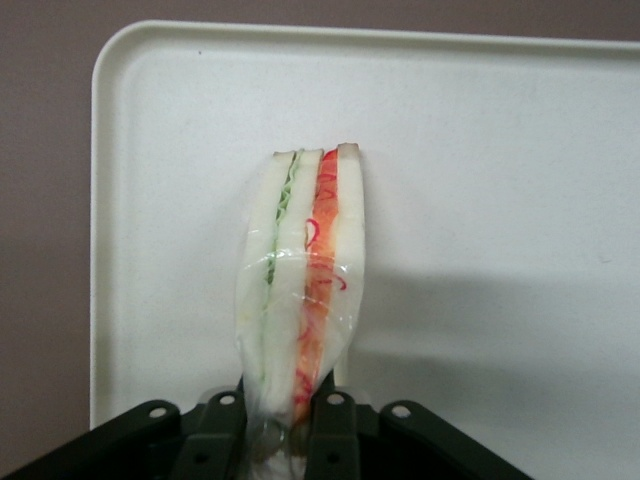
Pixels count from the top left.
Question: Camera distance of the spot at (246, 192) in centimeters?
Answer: around 21.6 cm

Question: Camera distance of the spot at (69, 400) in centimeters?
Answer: around 23.8 cm

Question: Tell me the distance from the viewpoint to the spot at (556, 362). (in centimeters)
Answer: around 21.4 cm

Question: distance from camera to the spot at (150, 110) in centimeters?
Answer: around 21.5 cm

